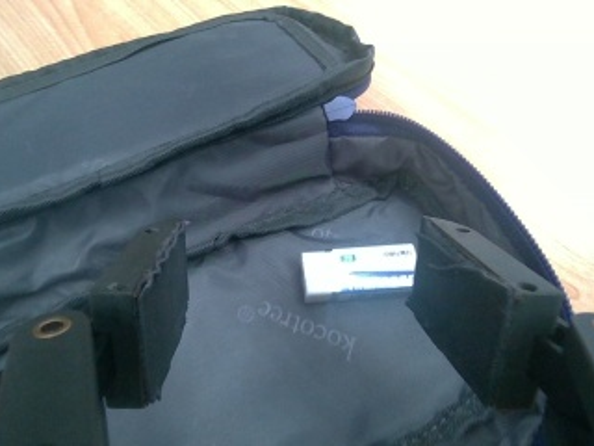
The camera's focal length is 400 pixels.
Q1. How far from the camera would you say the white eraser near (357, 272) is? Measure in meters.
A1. 0.150m.

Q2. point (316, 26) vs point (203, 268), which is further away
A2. Point (316, 26).

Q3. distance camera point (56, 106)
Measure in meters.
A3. 0.171m.

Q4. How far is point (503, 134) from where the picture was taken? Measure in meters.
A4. 0.213m.

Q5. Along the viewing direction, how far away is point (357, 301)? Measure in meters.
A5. 0.154m.

